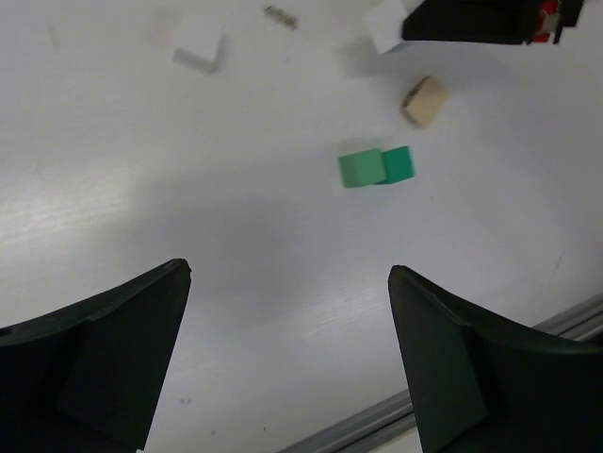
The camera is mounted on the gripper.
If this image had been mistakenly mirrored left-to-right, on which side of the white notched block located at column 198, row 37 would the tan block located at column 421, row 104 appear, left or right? Left
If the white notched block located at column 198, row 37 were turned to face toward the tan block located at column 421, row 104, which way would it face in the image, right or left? Right
